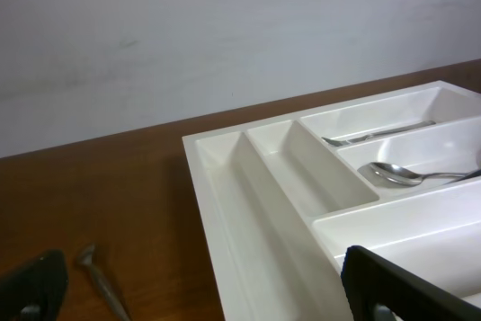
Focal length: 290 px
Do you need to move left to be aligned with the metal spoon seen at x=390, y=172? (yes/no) No
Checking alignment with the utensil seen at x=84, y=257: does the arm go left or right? Left
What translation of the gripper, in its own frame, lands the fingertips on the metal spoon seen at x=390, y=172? 23.1 cm right, 10.2 cm down, 25.0 cm forward
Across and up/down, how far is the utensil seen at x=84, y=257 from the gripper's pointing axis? 13.4 cm left, 16.6 cm down
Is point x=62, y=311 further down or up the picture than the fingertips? Down
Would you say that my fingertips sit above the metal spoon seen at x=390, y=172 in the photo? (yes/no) No
